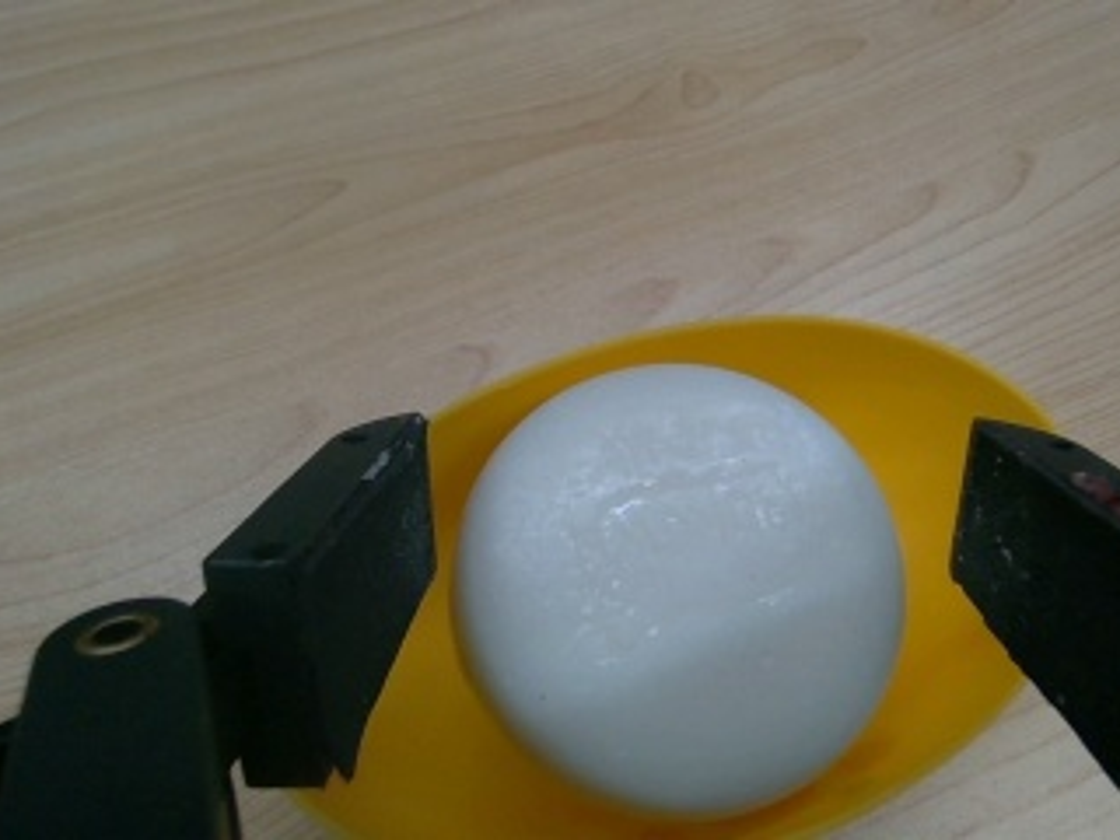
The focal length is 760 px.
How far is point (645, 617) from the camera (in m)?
0.10
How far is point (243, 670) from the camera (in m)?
0.07
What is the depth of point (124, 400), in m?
0.17
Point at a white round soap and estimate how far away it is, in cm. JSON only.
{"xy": [677, 572], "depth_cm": 9.9}
